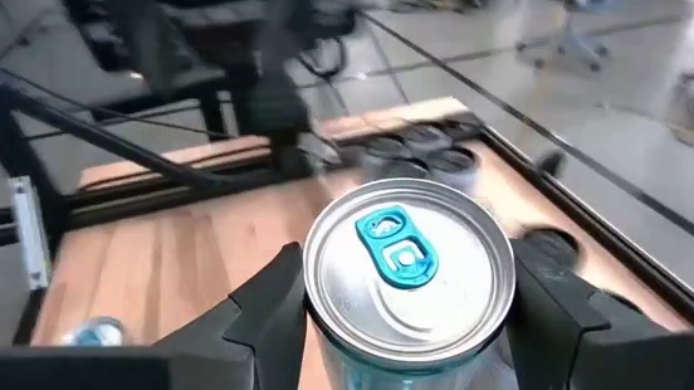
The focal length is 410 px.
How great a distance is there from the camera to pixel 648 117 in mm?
2732

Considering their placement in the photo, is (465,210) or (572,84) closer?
(465,210)

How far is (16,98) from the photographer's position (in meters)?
0.493

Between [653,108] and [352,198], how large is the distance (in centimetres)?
347.9

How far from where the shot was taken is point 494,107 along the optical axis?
289.7 centimetres

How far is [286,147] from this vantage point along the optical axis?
0.675m

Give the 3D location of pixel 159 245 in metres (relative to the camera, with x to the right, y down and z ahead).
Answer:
(-0.276, 0.075, 0.598)

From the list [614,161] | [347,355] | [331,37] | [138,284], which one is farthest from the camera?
[614,161]

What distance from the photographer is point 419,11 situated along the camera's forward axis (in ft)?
15.604

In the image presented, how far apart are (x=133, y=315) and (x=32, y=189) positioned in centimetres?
23.4

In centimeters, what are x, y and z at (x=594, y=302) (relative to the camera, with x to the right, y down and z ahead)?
(4.4, 1.9, 7.2)

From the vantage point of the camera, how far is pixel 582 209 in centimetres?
61.0

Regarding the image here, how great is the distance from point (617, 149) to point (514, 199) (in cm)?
225.2

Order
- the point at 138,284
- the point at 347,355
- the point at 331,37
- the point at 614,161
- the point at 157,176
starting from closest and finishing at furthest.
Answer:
the point at 347,355
the point at 331,37
the point at 138,284
the point at 157,176
the point at 614,161

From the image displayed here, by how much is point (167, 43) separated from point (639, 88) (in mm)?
3710

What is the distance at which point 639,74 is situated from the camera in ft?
10.702

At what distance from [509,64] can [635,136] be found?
1.290 metres

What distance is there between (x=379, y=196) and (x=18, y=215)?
2.060 ft

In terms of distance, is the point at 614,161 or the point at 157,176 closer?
the point at 157,176

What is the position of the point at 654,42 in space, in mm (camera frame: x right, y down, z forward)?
(2841, -1412, 3755)

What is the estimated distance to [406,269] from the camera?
9.1cm

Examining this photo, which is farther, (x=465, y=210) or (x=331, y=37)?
(x=331, y=37)

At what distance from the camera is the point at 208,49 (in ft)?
0.917
